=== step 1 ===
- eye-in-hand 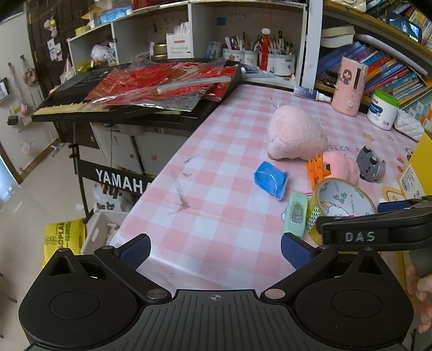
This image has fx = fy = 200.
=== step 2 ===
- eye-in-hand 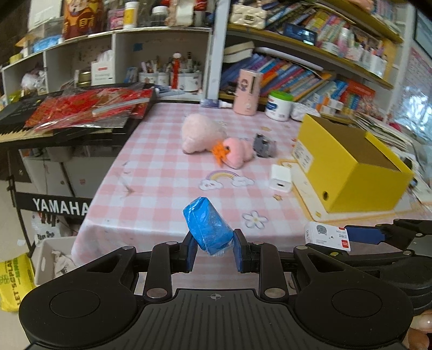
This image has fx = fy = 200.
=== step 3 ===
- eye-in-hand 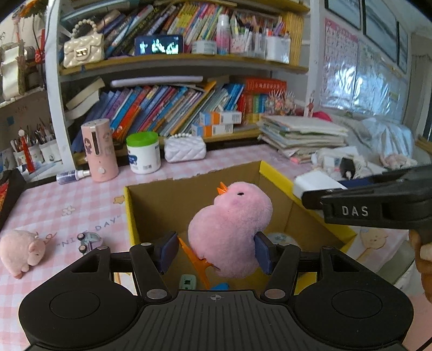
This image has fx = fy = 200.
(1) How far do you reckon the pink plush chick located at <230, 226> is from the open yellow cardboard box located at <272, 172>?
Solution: About 22.9 cm.
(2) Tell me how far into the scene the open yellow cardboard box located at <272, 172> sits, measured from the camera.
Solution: About 33.5 cm.
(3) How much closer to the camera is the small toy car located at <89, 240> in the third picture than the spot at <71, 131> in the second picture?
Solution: 14.1 cm.
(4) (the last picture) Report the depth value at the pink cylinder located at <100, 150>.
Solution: About 46.2 cm.
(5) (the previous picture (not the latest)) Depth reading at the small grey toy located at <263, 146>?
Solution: About 45.0 cm.
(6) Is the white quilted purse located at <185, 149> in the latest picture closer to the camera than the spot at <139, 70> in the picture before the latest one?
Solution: Yes.
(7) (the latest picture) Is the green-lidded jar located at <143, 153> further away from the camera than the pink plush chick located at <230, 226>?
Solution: Yes.
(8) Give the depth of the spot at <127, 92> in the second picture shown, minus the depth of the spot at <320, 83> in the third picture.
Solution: -54.6 cm.
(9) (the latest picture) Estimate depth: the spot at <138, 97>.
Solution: About 59.1 cm.
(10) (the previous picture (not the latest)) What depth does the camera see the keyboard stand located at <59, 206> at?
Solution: About 76.4 cm.
